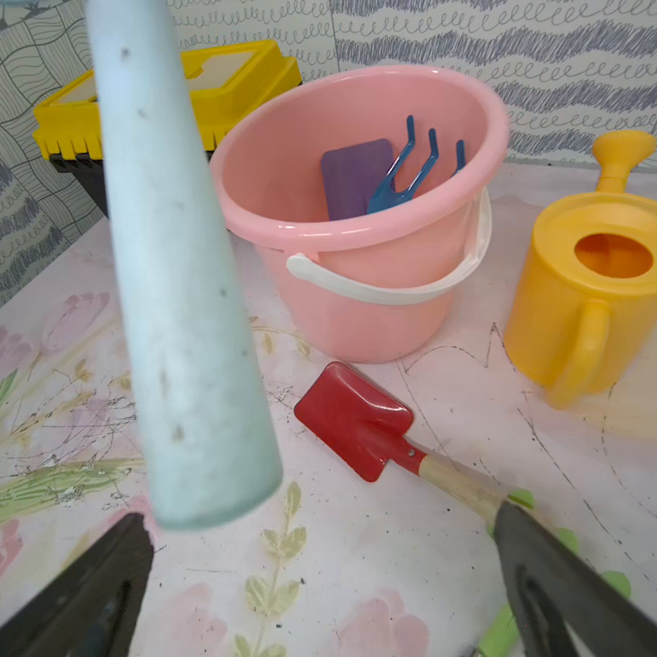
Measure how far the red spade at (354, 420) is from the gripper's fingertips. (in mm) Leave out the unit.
238
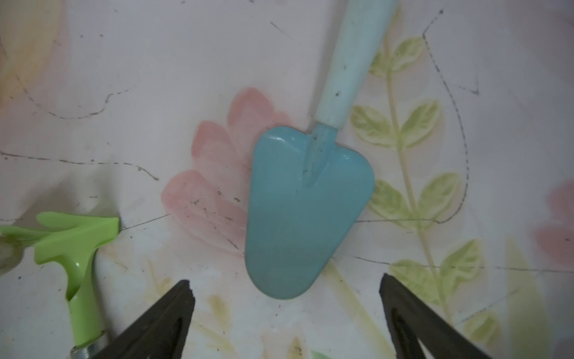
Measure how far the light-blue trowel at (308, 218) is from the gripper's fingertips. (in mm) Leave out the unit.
41
